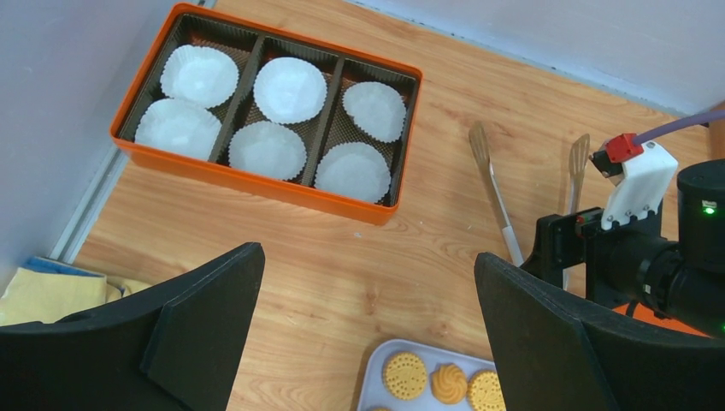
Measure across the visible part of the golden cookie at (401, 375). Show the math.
True span ≈ 4.8 cm
Opposite edges: (383, 375), (427, 375)
Apparent span = 427 − 383 = 44 px
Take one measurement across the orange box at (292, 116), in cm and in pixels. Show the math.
True span ≈ 32.5 cm
Opposite edges: (135, 77), (409, 146)
Apparent span = √((409 − 135)² + (146 − 77)²) = 283 px
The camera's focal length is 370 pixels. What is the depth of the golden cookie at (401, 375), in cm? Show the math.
Depth = focal length × true span ÷ apparent span = 370 × 4.8 ÷ 44 = 40.4 cm
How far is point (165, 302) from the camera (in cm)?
8.5
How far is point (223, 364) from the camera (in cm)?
11.2
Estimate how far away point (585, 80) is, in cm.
59.2
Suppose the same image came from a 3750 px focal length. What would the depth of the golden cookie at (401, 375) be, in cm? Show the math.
Depth = focal length × true span ÷ apparent span = 3750 × 4.8 ÷ 44 = 409.1 cm
